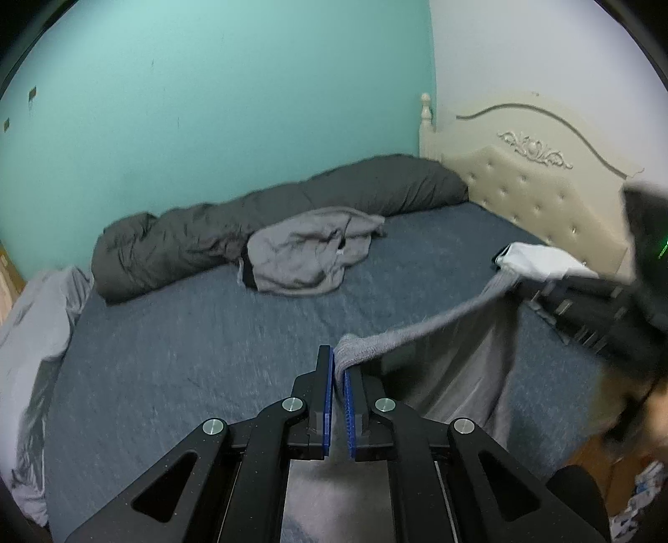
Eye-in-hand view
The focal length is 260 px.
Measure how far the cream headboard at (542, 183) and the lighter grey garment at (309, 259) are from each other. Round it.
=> About 96 centimetres apart.
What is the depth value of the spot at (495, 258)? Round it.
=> Somewhere near 73 centimetres.
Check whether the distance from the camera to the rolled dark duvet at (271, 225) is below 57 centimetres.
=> No
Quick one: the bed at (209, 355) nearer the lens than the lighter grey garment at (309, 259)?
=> Yes
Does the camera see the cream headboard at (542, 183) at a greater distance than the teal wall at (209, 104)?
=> No
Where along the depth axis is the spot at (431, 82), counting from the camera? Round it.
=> The spot at (431, 82) sits about 107 centimetres away.
